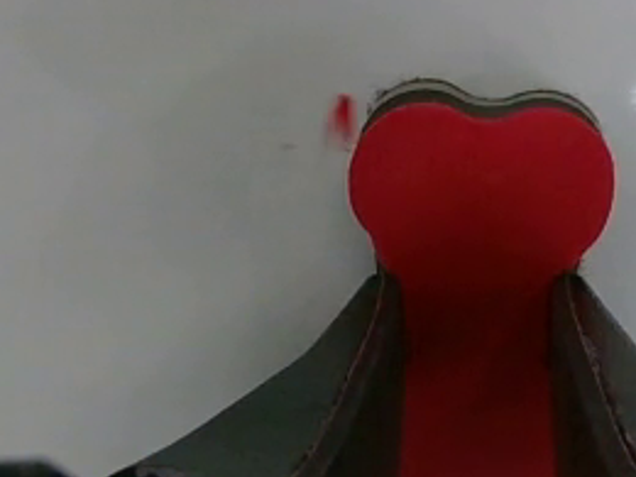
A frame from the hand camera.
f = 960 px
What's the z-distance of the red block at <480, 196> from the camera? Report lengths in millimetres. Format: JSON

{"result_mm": 126}

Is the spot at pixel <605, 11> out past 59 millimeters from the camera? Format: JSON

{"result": true}

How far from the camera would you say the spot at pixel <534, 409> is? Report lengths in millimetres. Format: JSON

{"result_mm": 142}

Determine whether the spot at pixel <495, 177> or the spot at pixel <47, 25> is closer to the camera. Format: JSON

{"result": "spot at pixel <495, 177>"}

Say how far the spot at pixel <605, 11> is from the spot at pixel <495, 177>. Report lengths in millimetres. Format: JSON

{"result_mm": 38}

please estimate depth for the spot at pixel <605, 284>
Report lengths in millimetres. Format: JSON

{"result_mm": 155}

